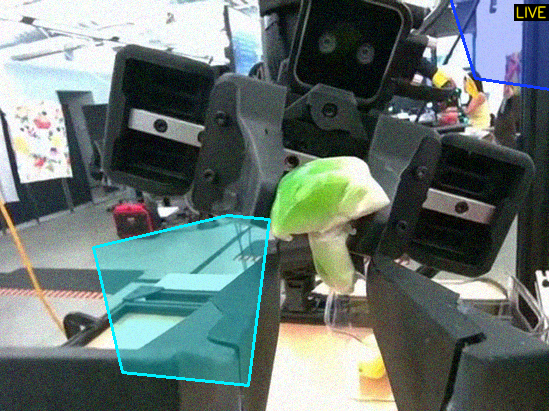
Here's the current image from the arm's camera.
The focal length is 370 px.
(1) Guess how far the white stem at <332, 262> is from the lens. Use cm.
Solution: ~9.0 cm
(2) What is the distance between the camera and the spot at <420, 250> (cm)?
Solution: ~16.9 cm
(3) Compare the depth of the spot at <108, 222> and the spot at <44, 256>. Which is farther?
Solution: the spot at <108, 222>
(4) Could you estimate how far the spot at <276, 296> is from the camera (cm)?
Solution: ~8.8 cm
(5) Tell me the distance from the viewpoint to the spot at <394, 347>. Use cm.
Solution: ~9.1 cm
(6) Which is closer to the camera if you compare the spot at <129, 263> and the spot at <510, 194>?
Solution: the spot at <510, 194>
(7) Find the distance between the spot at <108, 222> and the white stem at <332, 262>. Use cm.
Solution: ~568.4 cm
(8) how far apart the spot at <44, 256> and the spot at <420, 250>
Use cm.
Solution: ~476.7 cm
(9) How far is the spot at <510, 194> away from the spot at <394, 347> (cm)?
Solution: ~11.0 cm
